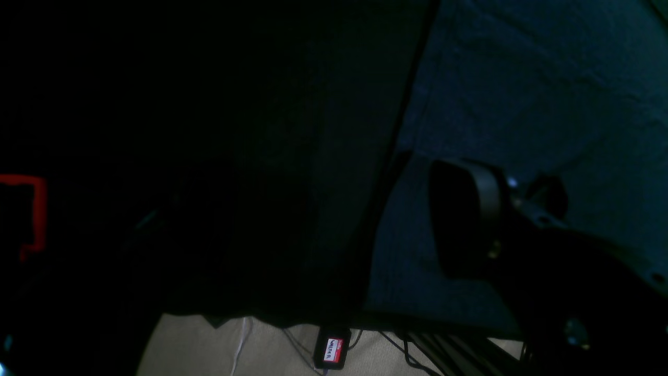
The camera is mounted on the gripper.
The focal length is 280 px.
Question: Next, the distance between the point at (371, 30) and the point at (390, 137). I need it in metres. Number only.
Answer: 0.071

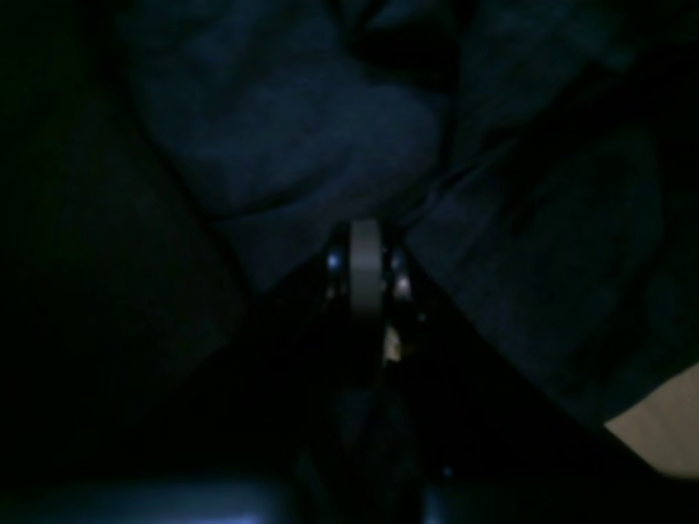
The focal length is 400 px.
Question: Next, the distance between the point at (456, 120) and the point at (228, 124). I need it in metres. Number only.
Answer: 0.080

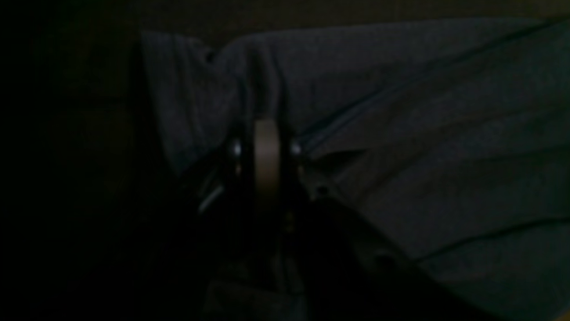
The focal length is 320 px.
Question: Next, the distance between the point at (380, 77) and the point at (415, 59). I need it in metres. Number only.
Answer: 0.031

